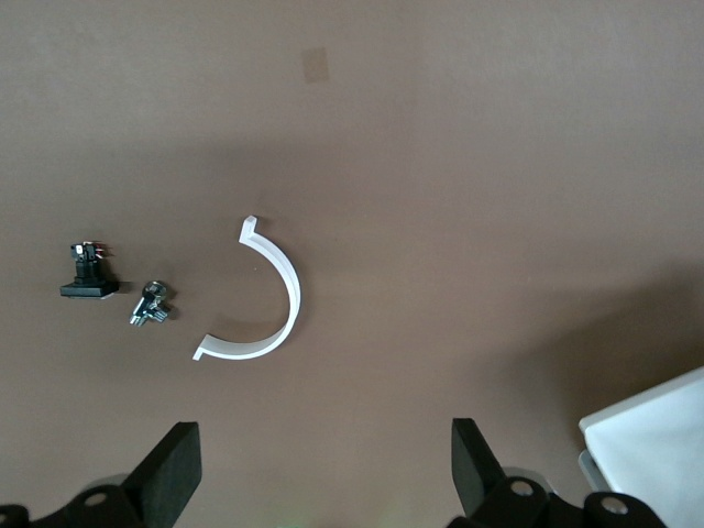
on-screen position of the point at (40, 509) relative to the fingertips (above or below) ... below
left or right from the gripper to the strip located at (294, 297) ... left
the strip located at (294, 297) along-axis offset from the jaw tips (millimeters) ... 316
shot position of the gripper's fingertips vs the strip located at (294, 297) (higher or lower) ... lower
